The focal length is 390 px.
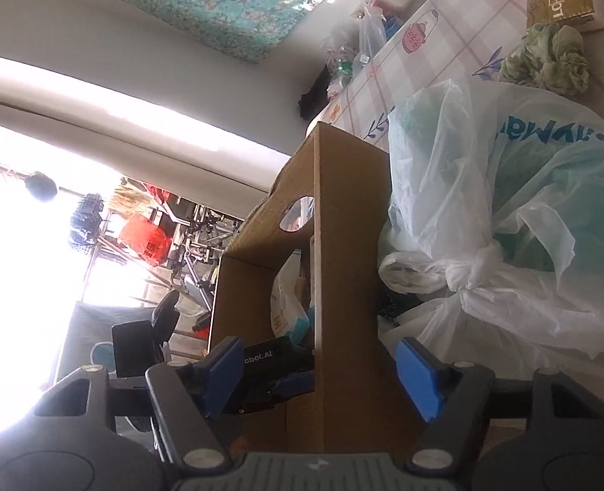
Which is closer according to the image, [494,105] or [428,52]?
[494,105]

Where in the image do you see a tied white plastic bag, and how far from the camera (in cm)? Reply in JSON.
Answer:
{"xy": [546, 228], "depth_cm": 15.9}

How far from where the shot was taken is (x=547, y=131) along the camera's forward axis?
0.616 feet

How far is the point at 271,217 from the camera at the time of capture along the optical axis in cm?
52.6

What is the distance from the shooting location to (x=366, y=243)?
326 millimetres

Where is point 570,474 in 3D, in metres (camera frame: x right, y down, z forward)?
(0.044, 0.037, 0.044)

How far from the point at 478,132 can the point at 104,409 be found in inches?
9.06

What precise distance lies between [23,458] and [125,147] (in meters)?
2.132

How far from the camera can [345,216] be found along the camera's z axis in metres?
0.336

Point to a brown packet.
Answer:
[567,5]

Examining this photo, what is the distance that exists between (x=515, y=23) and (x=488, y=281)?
0.347 m

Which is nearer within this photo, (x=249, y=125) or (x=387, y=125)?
(x=387, y=125)

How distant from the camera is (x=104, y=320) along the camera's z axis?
8.126 ft

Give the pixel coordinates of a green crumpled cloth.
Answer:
(546,57)

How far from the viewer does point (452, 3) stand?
0.456 metres

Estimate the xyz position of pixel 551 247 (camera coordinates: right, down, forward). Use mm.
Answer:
(117, 0, 155)

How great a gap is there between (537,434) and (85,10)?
2440 mm

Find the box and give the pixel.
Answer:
(349, 275)

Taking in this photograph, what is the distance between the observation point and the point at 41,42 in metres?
1.444

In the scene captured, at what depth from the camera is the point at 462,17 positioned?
42.7cm

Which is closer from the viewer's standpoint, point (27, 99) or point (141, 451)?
point (141, 451)
